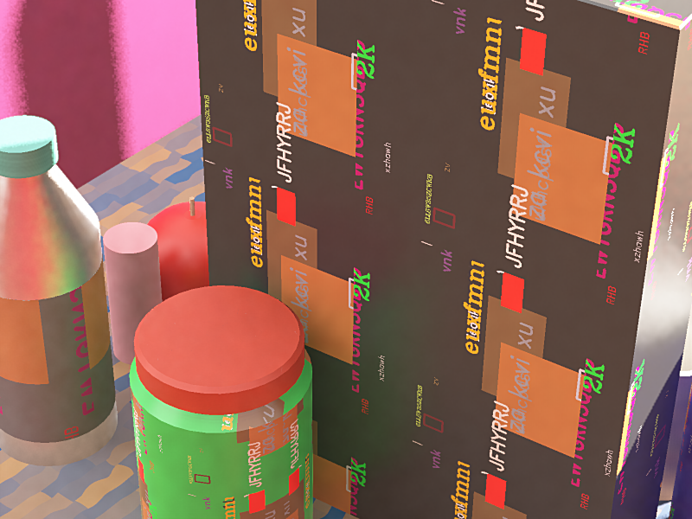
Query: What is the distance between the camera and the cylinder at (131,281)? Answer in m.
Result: 0.825
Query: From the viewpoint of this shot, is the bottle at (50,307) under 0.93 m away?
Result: yes
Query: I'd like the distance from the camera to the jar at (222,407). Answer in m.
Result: 0.668
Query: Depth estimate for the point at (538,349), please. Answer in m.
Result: 0.654
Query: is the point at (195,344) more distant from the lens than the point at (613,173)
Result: yes
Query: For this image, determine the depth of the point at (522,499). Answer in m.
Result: 0.702
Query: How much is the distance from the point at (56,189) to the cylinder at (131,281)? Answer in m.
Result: 0.105
